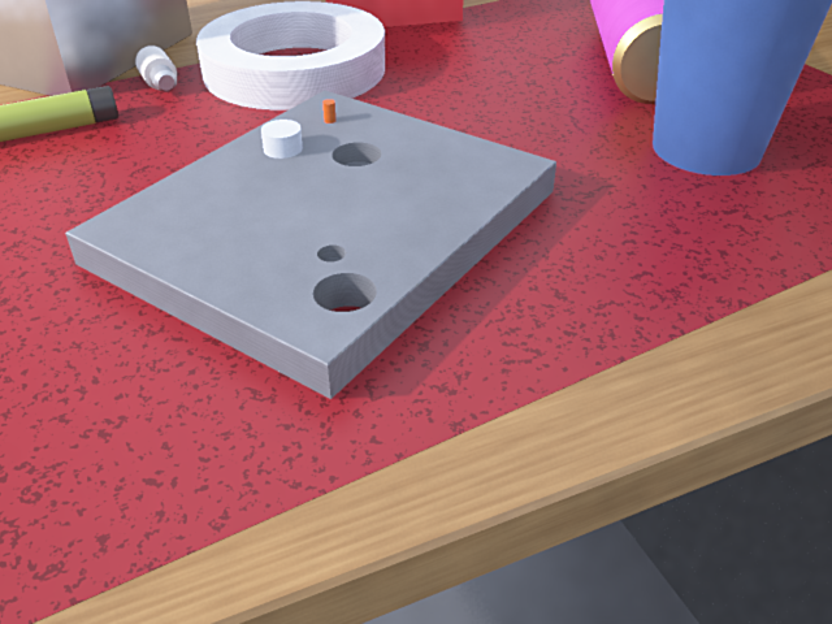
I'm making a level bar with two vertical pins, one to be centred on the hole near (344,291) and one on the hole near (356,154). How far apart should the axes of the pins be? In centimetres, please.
11.0 cm
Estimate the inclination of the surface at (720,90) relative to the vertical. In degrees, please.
6 degrees
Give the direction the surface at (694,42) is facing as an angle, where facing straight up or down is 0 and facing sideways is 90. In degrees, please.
84 degrees
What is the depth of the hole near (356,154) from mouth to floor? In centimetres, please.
1.1 cm
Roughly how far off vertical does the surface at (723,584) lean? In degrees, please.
0 degrees
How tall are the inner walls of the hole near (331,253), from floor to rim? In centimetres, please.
0.6 cm
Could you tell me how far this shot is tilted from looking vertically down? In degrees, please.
50 degrees
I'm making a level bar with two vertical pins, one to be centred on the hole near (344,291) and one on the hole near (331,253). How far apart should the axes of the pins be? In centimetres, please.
2.7 cm
